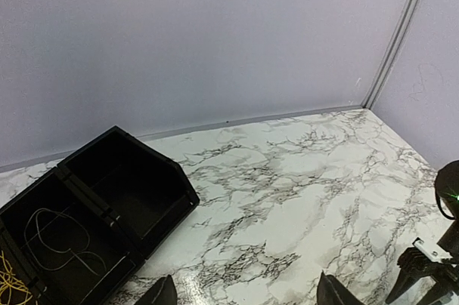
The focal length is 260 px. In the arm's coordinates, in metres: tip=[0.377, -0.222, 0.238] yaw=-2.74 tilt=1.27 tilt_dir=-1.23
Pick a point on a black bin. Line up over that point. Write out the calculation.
Black bin: at (161, 220)
Going straight down, the gripper lands: below the picture
Error right in the picture ≈ -0.077 m
Error up in the picture ≈ 0.144 m
Picture right, in the arm's axes = (cos(yaw), sin(yaw)) = (cos(-2.74), sin(-2.74)) = (-0.920, -0.391)
Picture up, in the arm's axes = (-sin(yaw), cos(yaw)) = (0.391, -0.920)
Move = error right × picture right + error up × picture up = -0.077 × (-0.920, -0.391) + 0.144 × (0.391, -0.920) = (0.127, -0.102) m
New position = tip + move = (0.377, -0.222) + (0.127, -0.102) = (0.504, -0.324) m
Distance to move = √(0.127² + (-0.102)²) = 0.163 m
Lined up before the move (within 0.02 m)? 0.163 ≥ 0.02, so no
